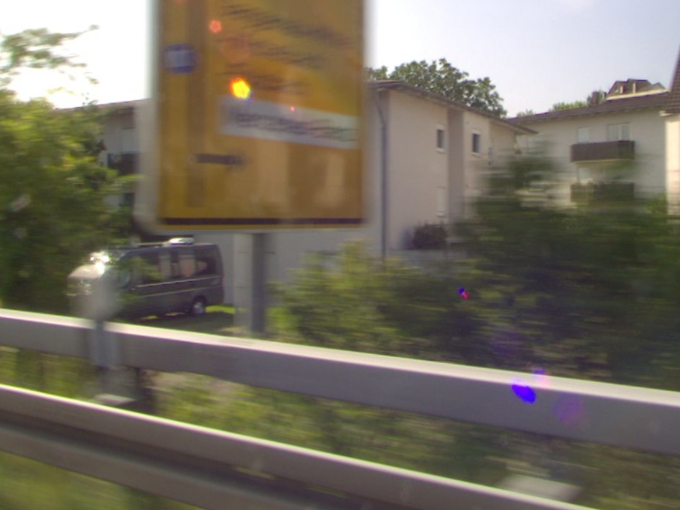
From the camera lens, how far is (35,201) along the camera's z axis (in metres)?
8.17

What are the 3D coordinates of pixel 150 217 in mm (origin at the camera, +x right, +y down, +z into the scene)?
(-1150, -224, 4694)

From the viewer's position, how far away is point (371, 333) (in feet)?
22.4

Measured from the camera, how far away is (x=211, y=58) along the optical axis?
5.01 meters

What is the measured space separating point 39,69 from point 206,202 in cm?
455

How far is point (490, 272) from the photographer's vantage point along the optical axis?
533 cm

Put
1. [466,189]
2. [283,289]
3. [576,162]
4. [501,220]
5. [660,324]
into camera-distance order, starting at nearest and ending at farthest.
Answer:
[660,324]
[501,220]
[283,289]
[466,189]
[576,162]

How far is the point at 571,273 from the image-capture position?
4.77 meters

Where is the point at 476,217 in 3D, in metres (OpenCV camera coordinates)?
(0.94, -0.24, 5.19)

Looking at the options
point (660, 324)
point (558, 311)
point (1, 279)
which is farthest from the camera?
point (1, 279)

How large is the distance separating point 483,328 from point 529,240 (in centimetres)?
162

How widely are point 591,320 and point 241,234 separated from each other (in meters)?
2.38

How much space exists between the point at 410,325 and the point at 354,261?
80.6ft

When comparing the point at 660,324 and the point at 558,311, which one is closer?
the point at 660,324

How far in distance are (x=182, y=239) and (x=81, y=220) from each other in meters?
3.91

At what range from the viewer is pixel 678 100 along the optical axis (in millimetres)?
25555

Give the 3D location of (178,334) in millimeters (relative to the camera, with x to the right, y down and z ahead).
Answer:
(-4797, 2243, 23153)

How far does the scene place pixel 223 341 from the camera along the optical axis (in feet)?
70.4

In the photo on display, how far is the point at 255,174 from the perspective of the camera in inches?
212

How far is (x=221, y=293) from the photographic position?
1097 inches

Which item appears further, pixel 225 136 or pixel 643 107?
pixel 643 107

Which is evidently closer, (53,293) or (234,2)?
(234,2)

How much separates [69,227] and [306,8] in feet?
12.5
